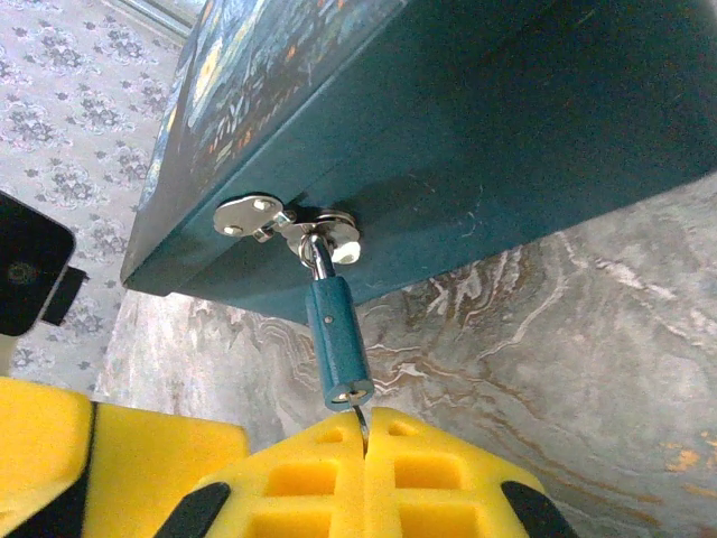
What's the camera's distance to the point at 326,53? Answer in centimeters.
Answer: 6.9 cm
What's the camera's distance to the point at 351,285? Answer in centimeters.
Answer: 14.9 cm
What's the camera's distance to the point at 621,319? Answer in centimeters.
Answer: 9.3 cm
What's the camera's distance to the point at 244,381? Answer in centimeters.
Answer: 22.4 cm
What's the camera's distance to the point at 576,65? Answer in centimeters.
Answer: 6.8 cm
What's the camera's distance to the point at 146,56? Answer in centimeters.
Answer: 66.5 cm
